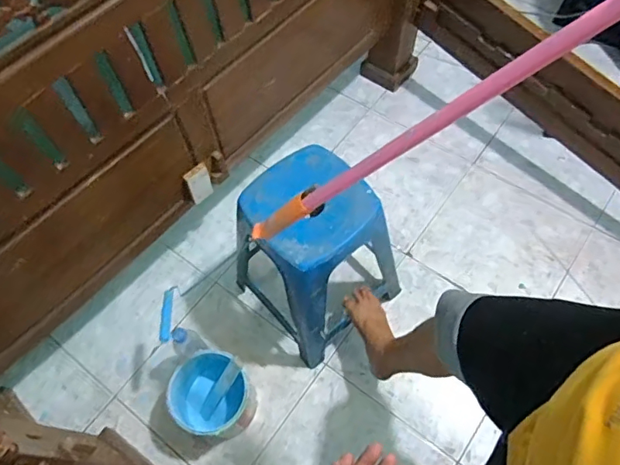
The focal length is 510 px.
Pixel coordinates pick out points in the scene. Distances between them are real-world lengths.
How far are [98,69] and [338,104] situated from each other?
91.9 cm

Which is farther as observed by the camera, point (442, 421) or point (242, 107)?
point (242, 107)

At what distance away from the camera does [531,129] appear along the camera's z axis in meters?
1.62

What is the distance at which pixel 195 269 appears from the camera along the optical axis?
1.45 metres

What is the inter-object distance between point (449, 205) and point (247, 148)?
654mm

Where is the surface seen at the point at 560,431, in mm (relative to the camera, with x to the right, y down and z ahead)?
(182, 144, 365)

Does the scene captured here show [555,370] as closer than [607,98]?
Yes

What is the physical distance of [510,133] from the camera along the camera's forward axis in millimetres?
1632

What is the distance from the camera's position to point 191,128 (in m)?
1.18

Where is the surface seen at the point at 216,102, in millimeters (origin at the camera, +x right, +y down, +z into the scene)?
(-278, -386, 1507)

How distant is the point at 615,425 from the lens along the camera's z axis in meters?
0.32

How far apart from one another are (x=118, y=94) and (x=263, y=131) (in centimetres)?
71.5

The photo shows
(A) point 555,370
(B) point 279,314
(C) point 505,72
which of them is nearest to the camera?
(C) point 505,72

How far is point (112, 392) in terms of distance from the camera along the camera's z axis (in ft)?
4.39

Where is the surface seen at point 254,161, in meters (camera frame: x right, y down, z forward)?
(-0.177, -0.226, 1.614)

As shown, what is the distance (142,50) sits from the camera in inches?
36.01

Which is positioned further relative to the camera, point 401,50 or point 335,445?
point 401,50

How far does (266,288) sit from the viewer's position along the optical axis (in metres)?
1.43

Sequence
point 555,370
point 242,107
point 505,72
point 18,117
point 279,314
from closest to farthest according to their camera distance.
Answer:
point 505,72 < point 555,370 < point 18,117 < point 279,314 < point 242,107

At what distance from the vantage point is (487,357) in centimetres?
71.7

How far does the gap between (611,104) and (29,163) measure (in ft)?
4.22

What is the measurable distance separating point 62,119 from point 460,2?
1090 millimetres

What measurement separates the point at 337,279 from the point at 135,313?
579mm
